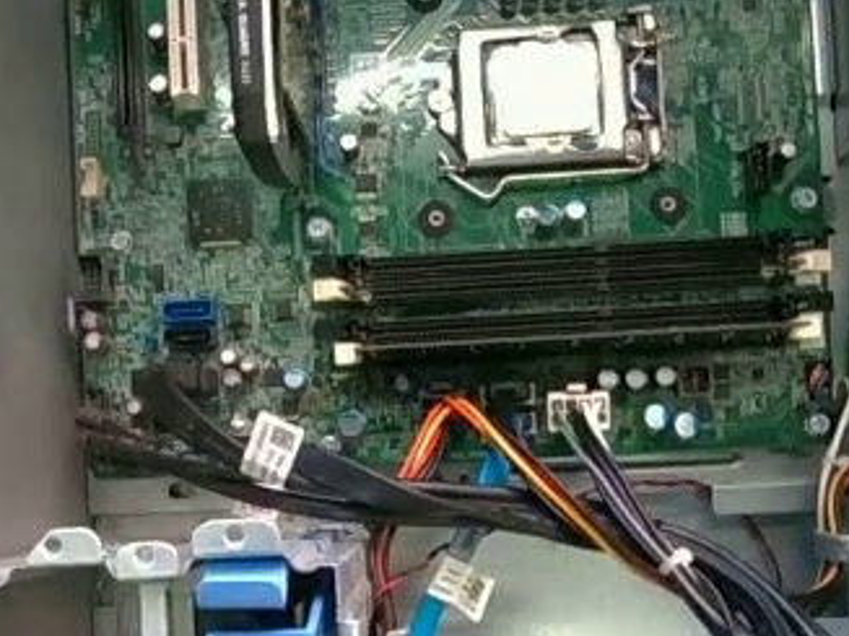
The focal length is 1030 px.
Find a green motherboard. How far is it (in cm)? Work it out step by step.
Location: (445, 107)
Endpoints: (79, 149), (819, 149)
Size in pixels = 819 - 79 = 740 px
Physical size ≈ 24.4 cm
Depth = focal length * physical size / size in pixels = 1030 * 24.4 / 740 = 34.0 cm
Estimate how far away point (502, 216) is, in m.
0.336
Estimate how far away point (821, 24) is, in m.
0.331
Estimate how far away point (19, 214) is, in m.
0.299
